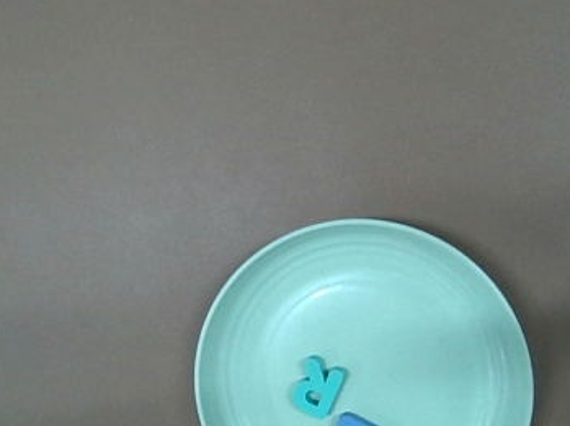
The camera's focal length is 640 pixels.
Operator: Is the spot at (8, 317) farther from the camera than the plate at (456, 306)? Return a boolean.
Robot: True
Operator: How far away does the spot at (173, 363) sit from the point where this was shot? Roughly is fine.
Robot: Approximately 41 centimetres.
Operator: How far from the camera would you say the spot at (474, 46) is? Roughly is fine.
Robot: Approximately 38 centimetres.
Operator: Quick one: depth of the spot at (285, 322)? Roughly is fine.
Robot: Approximately 39 centimetres.
Operator: What's the distance to the spot at (75, 67) from the camera position? Roughly is fine.
Robot: Approximately 43 centimetres.
Operator: Find the depth of the spot at (472, 232). Roughly is fine.
Robot: Approximately 38 centimetres.
